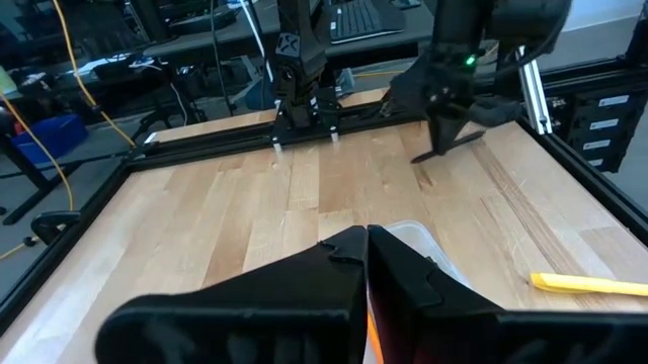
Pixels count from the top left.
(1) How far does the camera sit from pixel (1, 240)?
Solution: approximately 2.109 m
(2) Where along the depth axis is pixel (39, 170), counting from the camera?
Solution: approximately 2.626 m
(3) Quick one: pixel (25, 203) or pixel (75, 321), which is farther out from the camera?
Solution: pixel (25, 203)
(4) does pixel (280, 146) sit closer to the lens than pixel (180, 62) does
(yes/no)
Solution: yes
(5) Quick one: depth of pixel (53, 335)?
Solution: approximately 0.368 m
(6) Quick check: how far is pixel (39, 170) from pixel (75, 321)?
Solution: approximately 3.043 m
